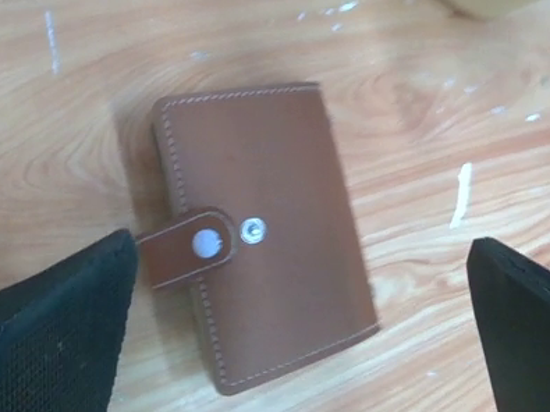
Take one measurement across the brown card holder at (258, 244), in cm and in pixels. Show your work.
Actual size: about 10.3 cm
Edge pixels: (212, 94), (280, 375)
Size in pixels = sqrt((280 - 212)^2 + (375 - 94)^2) = 289 px
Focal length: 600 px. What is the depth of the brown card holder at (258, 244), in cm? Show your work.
Depth = focal length * actual size / size in pixels = 600 * 10.3 / 289 = 21.4 cm
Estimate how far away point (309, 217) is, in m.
0.230
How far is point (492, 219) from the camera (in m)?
0.305
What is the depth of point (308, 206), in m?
0.231
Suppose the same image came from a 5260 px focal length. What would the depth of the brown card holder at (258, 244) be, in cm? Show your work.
Depth = focal length * actual size / size in pixels = 5260 * 10.3 / 289 = 187.5 cm
